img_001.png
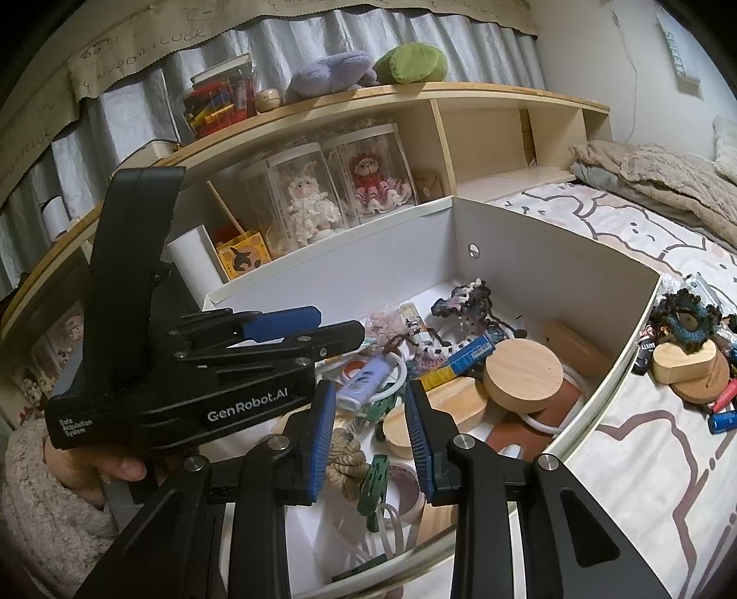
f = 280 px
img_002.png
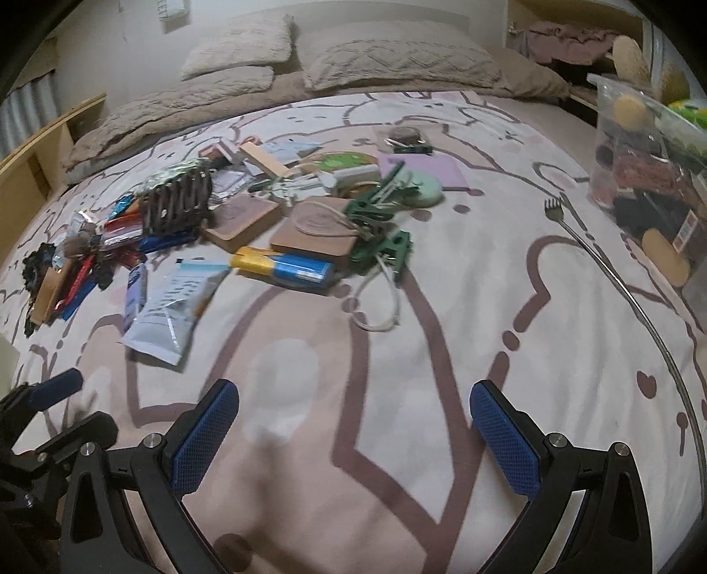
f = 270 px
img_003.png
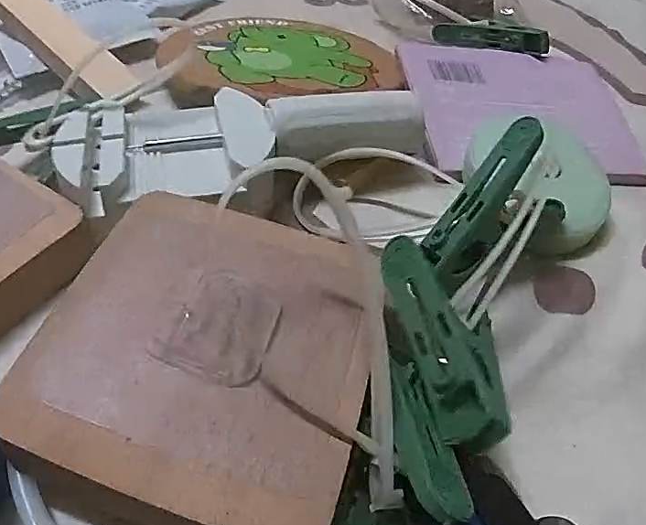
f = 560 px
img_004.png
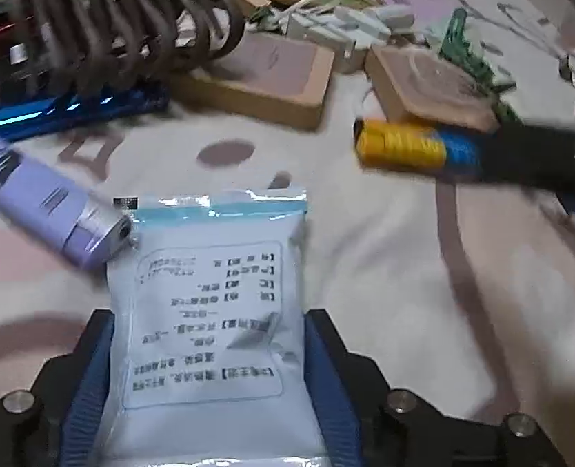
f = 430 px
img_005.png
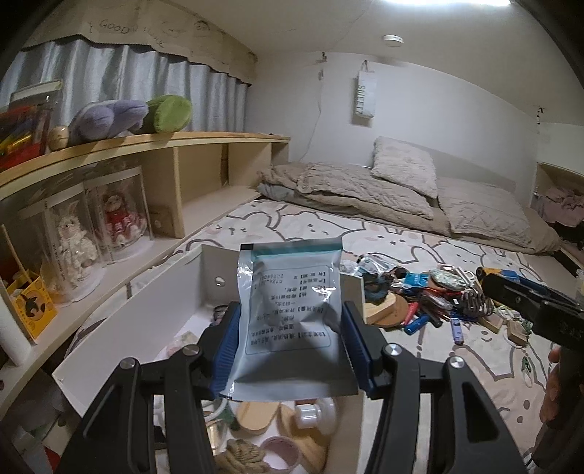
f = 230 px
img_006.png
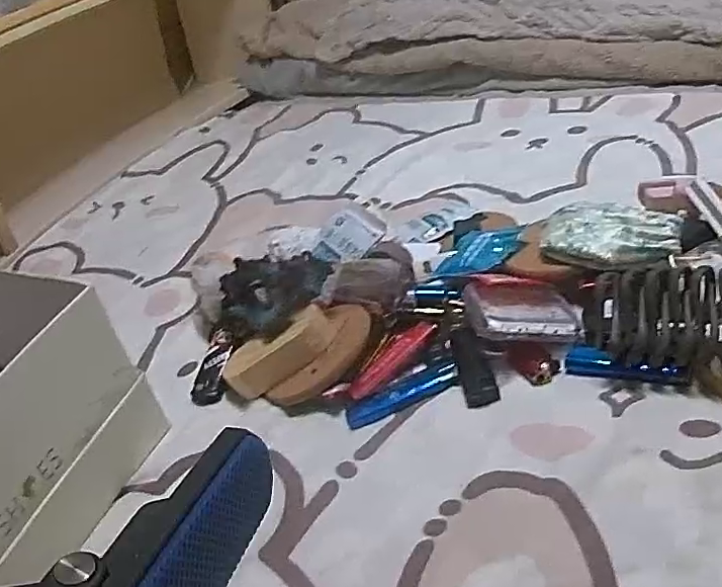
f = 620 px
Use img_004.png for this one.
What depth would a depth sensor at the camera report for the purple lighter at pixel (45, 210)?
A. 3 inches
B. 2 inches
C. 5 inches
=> C
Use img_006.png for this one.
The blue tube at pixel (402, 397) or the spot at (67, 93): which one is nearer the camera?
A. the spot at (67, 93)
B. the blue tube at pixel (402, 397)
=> B
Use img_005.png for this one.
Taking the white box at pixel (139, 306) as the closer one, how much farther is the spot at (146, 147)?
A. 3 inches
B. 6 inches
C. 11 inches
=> B
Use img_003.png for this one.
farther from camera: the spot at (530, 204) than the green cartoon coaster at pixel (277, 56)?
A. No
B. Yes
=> A
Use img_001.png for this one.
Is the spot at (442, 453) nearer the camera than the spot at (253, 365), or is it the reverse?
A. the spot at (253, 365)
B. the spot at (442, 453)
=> B
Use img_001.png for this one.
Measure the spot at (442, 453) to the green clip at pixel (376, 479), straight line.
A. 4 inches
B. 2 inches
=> A
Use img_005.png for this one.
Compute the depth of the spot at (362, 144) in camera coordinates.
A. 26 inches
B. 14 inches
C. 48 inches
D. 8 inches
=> C
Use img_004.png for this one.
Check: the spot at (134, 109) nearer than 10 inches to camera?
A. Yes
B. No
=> A
